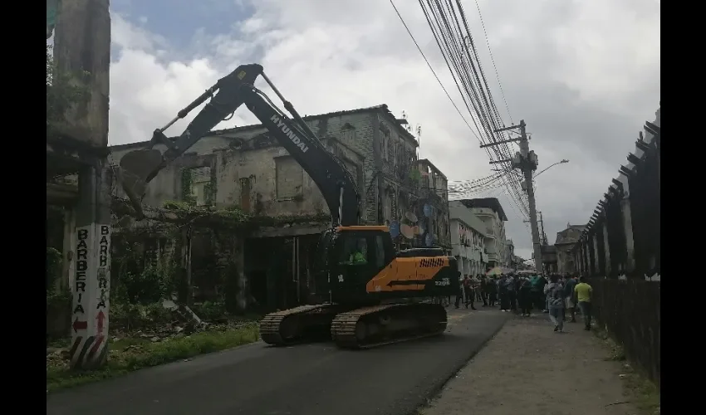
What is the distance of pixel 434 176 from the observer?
3872 cm

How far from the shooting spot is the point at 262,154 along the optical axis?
25938 millimetres

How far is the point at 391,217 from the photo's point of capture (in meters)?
29.1

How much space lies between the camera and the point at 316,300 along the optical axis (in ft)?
46.0

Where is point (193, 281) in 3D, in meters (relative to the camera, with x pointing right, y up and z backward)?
(-6.32, -2.96, -22.03)

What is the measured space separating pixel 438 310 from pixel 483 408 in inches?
302

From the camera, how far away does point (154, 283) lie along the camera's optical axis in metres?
19.0

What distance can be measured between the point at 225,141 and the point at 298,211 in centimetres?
737

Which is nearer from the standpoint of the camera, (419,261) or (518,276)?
(419,261)

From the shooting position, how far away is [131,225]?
21.1m

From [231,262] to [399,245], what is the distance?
923cm

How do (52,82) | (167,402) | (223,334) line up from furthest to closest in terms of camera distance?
(223,334) → (52,82) → (167,402)

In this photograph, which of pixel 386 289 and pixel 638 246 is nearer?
pixel 638 246

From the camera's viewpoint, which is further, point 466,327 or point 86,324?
point 466,327

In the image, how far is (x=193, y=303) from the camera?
65.9 feet

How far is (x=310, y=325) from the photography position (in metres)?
12.8

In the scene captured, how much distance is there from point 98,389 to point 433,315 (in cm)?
823

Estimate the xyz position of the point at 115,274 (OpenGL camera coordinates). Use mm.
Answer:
(-8221, -2310, -19141)

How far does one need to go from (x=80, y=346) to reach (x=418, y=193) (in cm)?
2565

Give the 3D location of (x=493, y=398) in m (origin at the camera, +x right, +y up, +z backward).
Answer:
(1.78, -2.43, -7.02)

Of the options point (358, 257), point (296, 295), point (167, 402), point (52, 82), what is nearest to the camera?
point (167, 402)

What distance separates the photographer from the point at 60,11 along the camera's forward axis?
10.5 m

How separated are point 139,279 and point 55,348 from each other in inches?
263
